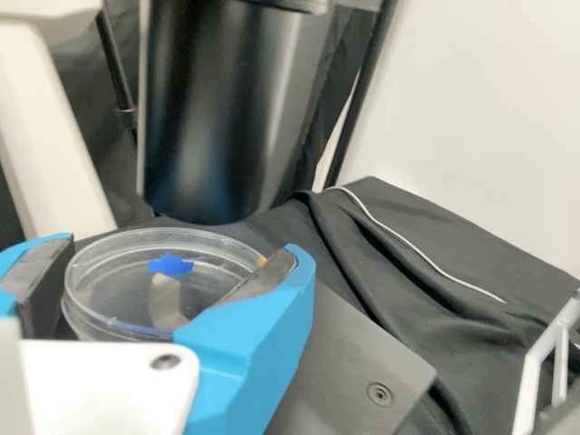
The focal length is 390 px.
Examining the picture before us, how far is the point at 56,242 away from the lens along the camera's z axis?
0.108m

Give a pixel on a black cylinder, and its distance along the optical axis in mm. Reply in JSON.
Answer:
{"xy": [217, 110], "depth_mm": 112}

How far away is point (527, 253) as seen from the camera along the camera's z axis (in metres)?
0.748

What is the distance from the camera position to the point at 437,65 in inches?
31.18

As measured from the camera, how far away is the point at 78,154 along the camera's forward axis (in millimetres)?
251

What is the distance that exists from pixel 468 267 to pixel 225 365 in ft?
2.162

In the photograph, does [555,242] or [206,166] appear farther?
[555,242]

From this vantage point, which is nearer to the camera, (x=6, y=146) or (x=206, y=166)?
(x=206, y=166)

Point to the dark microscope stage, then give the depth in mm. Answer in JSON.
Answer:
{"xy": [349, 371], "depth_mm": 192}

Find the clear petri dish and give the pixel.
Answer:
[109,299]

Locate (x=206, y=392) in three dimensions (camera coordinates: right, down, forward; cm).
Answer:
(-1.4, 2.9, 6.5)

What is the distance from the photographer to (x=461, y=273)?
0.636m

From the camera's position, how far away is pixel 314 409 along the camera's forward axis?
0.173 meters

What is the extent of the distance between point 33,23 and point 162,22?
0.207 m

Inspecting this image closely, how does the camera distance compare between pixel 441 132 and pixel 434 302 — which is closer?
pixel 434 302

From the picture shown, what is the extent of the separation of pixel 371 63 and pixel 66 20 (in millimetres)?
685

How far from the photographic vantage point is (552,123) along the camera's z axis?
2.305 feet

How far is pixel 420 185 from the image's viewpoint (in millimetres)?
871

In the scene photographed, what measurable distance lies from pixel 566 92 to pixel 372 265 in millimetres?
458

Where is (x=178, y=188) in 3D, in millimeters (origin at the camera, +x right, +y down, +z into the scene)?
(-36, -9, 123)
